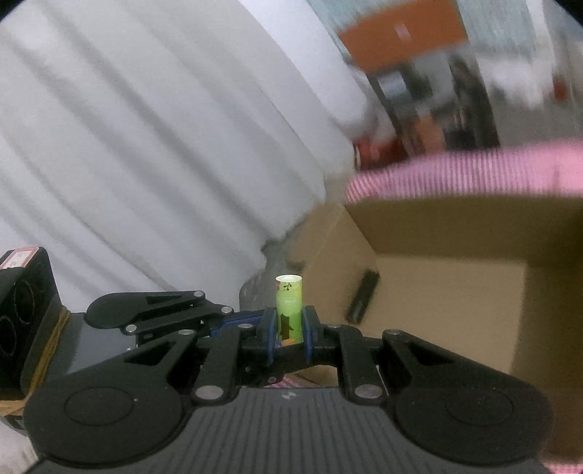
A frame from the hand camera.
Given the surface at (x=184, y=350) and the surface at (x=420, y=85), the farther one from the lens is the surface at (x=420, y=85).
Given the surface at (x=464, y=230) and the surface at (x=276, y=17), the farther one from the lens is the surface at (x=276, y=17).
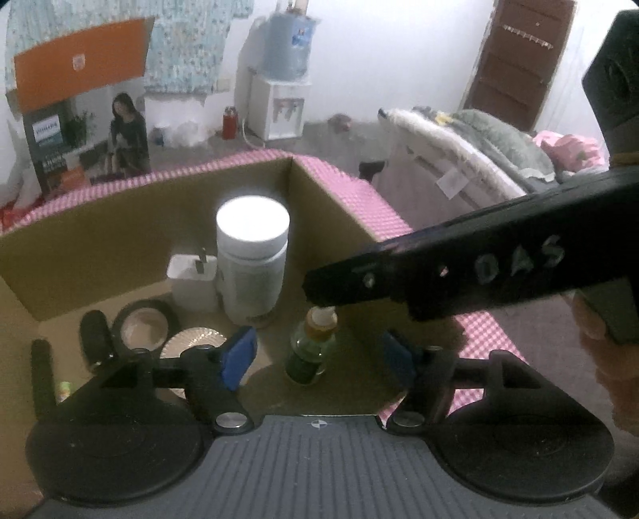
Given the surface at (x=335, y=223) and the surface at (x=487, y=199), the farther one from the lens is the surface at (x=487, y=199).
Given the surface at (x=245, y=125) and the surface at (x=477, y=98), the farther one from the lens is the surface at (x=477, y=98).
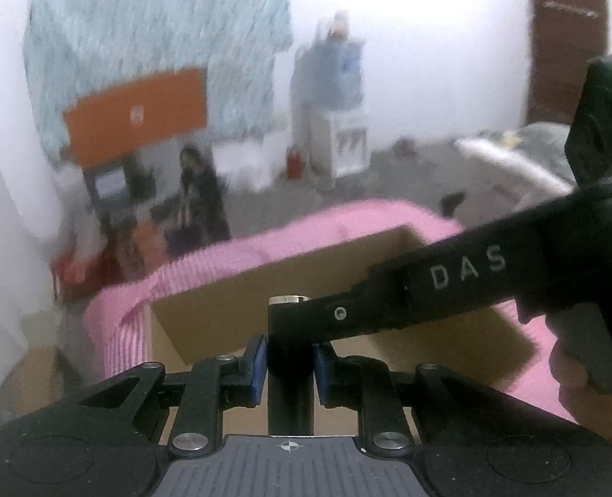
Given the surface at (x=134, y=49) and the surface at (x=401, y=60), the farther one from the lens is the surface at (x=401, y=60).
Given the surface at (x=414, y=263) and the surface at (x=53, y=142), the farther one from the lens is the surface at (x=53, y=142).
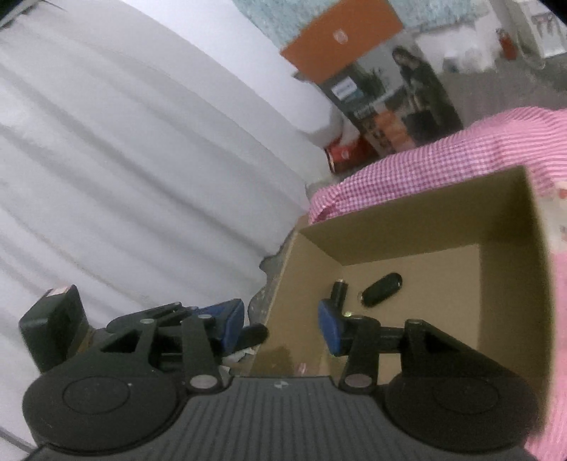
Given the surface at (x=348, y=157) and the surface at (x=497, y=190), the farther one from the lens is the surface at (x=348, y=157).
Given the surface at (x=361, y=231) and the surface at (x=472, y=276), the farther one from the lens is the surface at (x=361, y=231).
